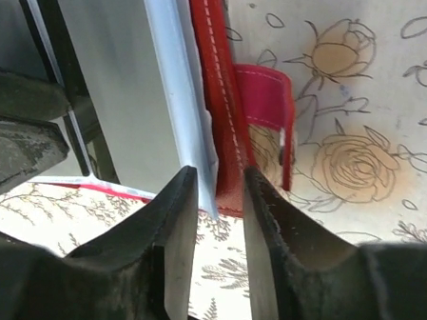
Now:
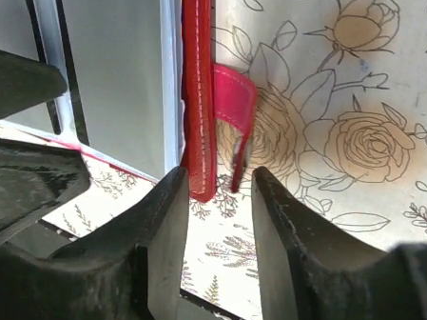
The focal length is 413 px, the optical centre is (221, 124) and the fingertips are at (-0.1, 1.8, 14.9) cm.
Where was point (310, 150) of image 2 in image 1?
[297, 173]
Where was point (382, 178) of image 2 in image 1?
[370, 198]
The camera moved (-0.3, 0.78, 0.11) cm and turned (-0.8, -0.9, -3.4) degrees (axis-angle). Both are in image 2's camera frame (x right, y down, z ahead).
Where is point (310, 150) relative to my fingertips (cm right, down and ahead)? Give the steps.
In image 1: (297, 173)
Lens distortion: small
With the camera's turn undone = (297, 173) rotated by (0.8, 0.9, 3.4) degrees = (301, 172)
Parallax in y = 172 - 150 = 22 px
Pixels from centre = 172 - 124 = 48 px
Depth = (focal length * move down - pixels from centre * move ahead) / parallax = (413 * 0.78 - 48 * 0.11) / 22 = (322.14 - 5.28) / 22 = 316.86 / 22 = 14.4 cm
Right of the camera = (x - centre x) * depth / focal length = (310 - 221) * 14.4 / 413 = 3.1 cm
Down from the camera = (y - centre y) * depth / focal length = (150 - 124) * 14.4 / 413 = 0.9 cm
Offset = (right, down, depth) - fingertips = (3.1, 0.9, 14.4) - (-0.1, 1.8, 14.9) = (3.2, -0.9, -0.5) cm
Would the fingertips close on that exact spot? maybe
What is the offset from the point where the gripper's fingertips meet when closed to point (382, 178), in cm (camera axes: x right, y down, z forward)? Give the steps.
In image 1: (370, 198)
Lens distortion: small
With the camera's turn undone = (370, 198) rotated by (0.8, 0.9, 3.4) degrees = (372, 201)
Parallax in y = 201 - 178 = 23 px
Pixels from centre = 201 - 124 = 77 px
Depth = (focal length * move down - pixels from centre * move ahead) / parallax = (413 * 0.78 - 77 * 0.11) / 23 = (322.14 - 8.47) / 23 = 313.67 / 23 = 13.6 cm
Right of the camera = (x - centre x) * depth / focal length = (382 - 221) * 13.6 / 413 = 5.3 cm
Down from the camera = (y - centre y) * depth / focal length = (178 - 124) * 13.6 / 413 = 1.8 cm
Offset = (right, down, depth) - fingertips = (5.3, 1.8, 13.6) - (-0.1, 1.8, 14.9) = (5.4, 0.0, -1.3) cm
Would the fingertips close on that exact spot? no
